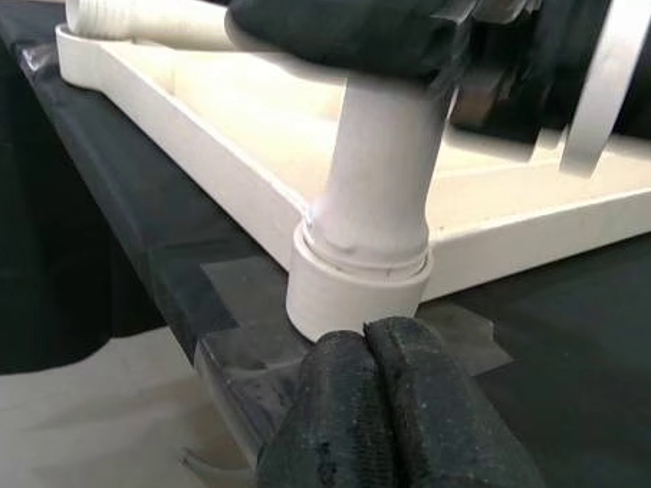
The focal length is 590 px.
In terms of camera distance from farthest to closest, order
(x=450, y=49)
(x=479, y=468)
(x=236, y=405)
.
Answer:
(x=236, y=405) → (x=450, y=49) → (x=479, y=468)

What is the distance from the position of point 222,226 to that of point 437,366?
0.750 feet

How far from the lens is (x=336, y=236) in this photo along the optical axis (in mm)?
203

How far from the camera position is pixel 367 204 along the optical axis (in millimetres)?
194

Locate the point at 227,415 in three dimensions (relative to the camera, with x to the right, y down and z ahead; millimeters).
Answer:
(-34, 60, 199)

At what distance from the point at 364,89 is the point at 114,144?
23.5cm

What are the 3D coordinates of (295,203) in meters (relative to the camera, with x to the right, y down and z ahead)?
(-0.012, -0.016, 0.244)

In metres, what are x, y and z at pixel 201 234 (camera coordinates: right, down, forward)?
(-0.059, -0.004, 0.280)

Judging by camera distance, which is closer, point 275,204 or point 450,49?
point 450,49

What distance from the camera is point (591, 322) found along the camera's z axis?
27.2 cm

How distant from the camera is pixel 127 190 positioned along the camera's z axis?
0.31m

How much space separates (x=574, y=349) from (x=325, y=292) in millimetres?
120

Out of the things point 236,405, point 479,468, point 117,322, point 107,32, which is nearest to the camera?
point 479,468

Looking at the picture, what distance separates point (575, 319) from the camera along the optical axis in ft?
0.89

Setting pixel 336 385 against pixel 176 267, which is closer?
pixel 336 385

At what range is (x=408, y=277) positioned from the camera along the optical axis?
0.21 meters

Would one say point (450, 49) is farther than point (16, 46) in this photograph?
No

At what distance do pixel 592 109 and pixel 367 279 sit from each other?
0.09 meters

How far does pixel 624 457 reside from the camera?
19.5 centimetres

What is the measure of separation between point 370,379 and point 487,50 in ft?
0.35

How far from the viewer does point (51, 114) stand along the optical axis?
0.42 m

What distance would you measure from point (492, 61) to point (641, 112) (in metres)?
0.04

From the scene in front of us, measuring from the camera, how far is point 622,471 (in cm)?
18.9
